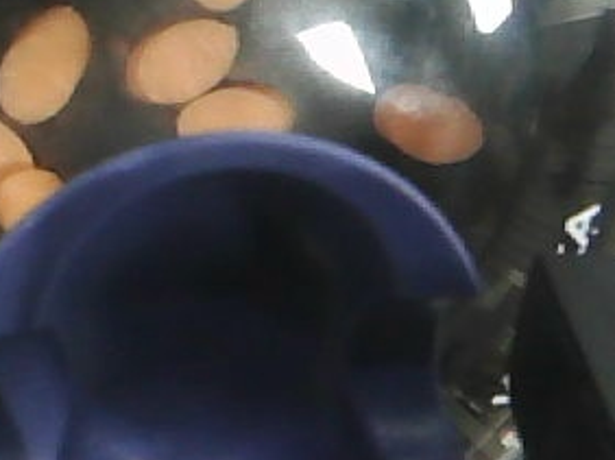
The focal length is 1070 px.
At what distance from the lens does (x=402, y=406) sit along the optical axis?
119mm

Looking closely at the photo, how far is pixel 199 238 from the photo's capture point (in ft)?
0.38

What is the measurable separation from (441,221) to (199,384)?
35 mm

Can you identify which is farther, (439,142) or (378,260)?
(439,142)

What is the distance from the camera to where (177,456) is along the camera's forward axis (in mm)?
122

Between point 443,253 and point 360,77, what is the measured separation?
0.459 feet

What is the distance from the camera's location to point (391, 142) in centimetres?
25.2

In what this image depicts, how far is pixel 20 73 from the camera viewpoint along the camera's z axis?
22.8 centimetres

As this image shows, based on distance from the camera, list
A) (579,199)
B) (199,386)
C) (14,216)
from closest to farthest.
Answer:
(199,386), (579,199), (14,216)

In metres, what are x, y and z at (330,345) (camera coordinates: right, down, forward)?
(0.002, 0.013, 0.121)

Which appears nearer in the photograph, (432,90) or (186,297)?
(186,297)

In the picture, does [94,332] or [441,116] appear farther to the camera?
[441,116]

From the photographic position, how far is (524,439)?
0.370 ft

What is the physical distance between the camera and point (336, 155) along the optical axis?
0.10 metres

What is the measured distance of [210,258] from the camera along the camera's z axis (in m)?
0.12

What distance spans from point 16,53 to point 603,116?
0.12 m

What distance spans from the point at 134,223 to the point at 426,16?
14.6 cm

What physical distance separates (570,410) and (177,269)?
0.04 metres

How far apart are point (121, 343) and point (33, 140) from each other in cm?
12.6

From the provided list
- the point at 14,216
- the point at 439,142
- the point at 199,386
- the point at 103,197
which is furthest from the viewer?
the point at 439,142

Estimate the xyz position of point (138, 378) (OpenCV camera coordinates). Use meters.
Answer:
(-0.019, 0.016, 0.121)

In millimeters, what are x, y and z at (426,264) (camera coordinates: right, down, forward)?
(12, 3, 110)

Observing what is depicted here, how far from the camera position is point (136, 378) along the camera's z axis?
12.1 cm
